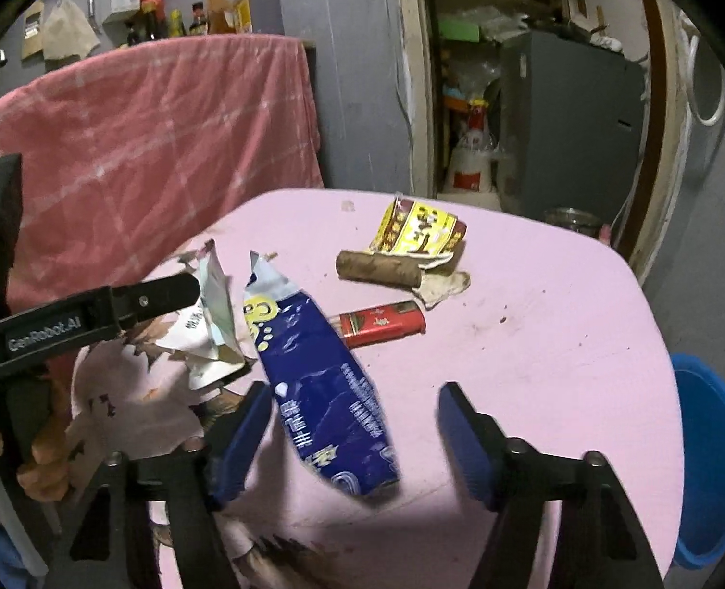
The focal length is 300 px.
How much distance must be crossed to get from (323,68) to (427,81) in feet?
0.812

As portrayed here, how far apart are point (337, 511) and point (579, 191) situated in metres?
1.214

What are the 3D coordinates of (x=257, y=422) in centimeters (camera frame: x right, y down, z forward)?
(-3.6, 4.4, 9.2)

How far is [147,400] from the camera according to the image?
0.440ft

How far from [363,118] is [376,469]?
722mm

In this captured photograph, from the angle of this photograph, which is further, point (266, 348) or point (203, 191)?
point (203, 191)

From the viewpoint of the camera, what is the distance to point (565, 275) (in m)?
0.196

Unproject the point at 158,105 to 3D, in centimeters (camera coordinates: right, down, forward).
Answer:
(-23.1, -22.3, 22.7)

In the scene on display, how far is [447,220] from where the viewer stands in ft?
0.739

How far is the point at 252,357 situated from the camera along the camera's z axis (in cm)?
16.1

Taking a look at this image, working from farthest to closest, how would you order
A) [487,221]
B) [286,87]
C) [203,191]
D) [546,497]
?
[286,87]
[203,191]
[487,221]
[546,497]

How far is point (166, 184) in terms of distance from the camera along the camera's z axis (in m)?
0.275

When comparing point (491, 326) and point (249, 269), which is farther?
point (249, 269)

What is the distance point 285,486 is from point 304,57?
70.2 cm

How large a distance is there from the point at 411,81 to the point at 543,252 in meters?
0.548

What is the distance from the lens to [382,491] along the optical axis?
0.329 feet

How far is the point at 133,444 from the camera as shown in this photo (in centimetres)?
10.9

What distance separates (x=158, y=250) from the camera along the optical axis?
28.1 cm

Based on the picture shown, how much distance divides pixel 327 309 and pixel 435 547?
149mm

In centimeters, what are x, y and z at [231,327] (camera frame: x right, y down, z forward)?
(-8.1, 2.0, 16.9)

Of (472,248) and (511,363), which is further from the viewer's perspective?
(472,248)

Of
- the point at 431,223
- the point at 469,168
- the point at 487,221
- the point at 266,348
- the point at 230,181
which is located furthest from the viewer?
the point at 469,168

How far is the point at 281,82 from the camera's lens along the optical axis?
43.1 centimetres
